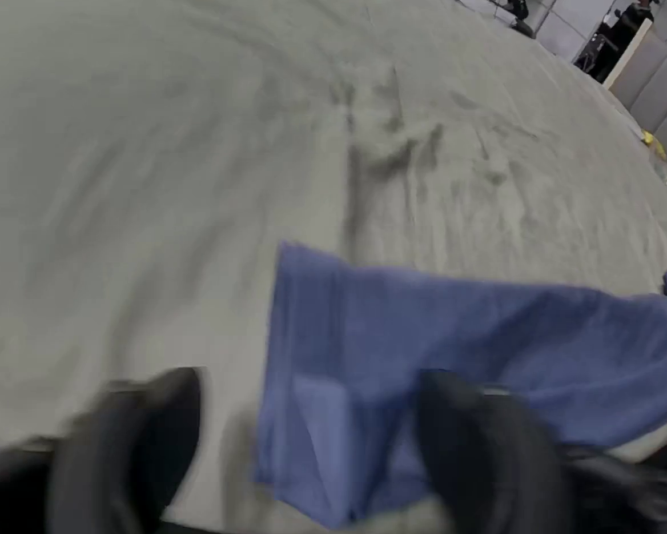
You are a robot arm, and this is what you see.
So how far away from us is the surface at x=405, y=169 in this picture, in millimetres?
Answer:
It's roughly 226 millimetres from the lens.
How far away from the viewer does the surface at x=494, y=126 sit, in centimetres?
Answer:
31 centimetres.
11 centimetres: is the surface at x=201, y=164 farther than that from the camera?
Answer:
Yep.
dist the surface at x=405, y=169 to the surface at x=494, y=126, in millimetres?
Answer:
I'd say 172 millimetres.
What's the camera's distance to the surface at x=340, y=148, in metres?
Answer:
Roughly 0.22 metres.
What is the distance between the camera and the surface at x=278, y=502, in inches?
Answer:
About 5 inches from the camera.
